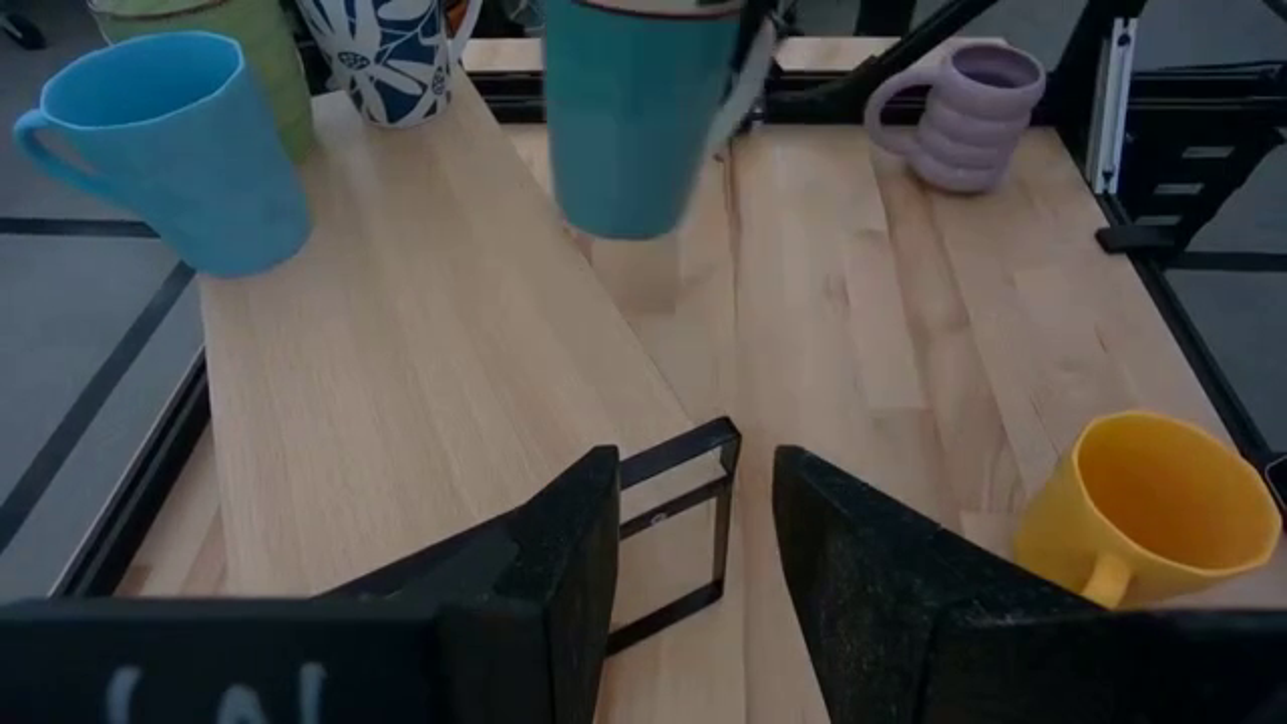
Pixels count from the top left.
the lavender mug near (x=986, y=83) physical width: 11.7 cm
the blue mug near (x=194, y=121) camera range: 28.7 cm
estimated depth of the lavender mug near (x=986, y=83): 56.3 cm
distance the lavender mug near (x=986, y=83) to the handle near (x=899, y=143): 8.3 cm
